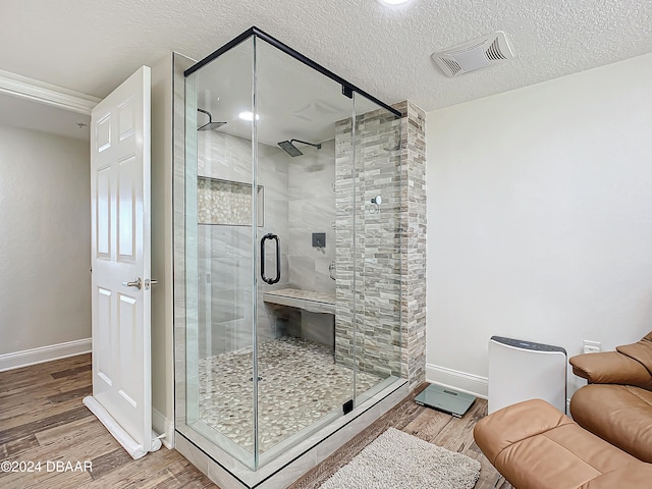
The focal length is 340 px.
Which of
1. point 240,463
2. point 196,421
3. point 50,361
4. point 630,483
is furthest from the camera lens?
point 50,361

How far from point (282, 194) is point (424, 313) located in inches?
62.6

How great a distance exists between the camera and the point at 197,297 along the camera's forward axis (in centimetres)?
214

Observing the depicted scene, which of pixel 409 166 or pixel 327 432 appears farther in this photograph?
pixel 409 166

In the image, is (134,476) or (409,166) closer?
(134,476)

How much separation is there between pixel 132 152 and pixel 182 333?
113 cm

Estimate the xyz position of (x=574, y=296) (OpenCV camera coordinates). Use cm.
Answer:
(168, 36, 230)

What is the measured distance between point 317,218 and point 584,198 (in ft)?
6.13

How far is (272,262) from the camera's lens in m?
2.58

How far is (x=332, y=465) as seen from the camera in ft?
6.18

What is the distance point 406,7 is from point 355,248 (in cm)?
162

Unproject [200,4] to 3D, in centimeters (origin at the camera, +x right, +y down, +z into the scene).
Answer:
(-59, -112, 159)

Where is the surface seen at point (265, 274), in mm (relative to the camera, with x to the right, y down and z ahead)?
(-450, 223, 2518)

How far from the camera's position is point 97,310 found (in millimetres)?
2492

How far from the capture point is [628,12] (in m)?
1.65

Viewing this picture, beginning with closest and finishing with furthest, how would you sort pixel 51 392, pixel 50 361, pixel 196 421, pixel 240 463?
1. pixel 240 463
2. pixel 196 421
3. pixel 51 392
4. pixel 50 361

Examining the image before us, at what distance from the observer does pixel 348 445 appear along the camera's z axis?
6.77 feet

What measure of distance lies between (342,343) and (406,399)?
2.14ft

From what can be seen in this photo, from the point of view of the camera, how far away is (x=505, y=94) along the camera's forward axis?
2.55 m

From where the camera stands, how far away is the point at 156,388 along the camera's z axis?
2.19 metres

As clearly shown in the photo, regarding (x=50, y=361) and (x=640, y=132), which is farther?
(x=50, y=361)

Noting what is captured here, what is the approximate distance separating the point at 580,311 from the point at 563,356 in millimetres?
401

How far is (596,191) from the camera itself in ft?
7.28
